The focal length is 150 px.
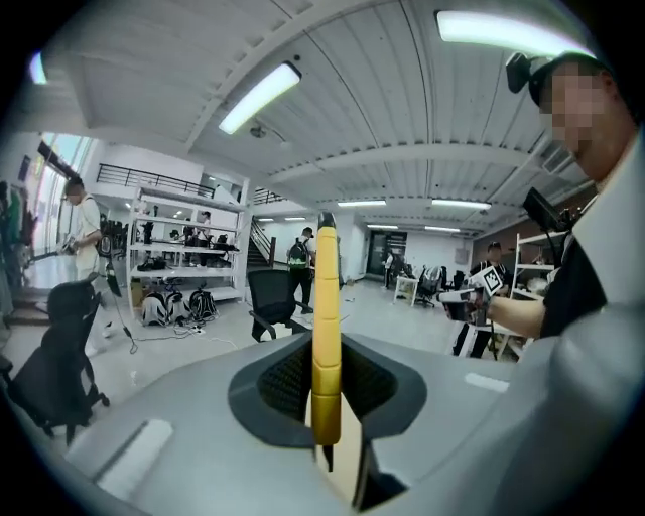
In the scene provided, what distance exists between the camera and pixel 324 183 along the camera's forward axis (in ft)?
11.646

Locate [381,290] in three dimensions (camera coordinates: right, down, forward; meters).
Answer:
(2.146, 1.198, 5.139)

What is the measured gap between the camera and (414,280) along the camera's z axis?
11.927 feet

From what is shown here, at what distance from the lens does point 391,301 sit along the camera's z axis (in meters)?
4.051

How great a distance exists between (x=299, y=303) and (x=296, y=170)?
104.26 inches

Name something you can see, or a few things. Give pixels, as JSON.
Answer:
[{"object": "knife", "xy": [325, 323]}]

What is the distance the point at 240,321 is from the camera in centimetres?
211.8

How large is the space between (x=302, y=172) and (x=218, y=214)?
19.452 ft

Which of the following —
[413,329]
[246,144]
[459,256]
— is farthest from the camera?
[459,256]

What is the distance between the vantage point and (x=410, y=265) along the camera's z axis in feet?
12.326

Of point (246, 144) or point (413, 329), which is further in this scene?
point (413, 329)

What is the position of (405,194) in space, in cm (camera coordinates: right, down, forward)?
(208.0, -155.8, 331.3)

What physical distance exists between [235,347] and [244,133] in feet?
9.866

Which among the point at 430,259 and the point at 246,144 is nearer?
the point at 246,144

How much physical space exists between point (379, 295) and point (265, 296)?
4.028 meters

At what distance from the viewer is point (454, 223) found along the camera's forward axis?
162.02 inches

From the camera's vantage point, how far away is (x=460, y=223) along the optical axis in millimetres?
4001

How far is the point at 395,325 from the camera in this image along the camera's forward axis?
270.4cm
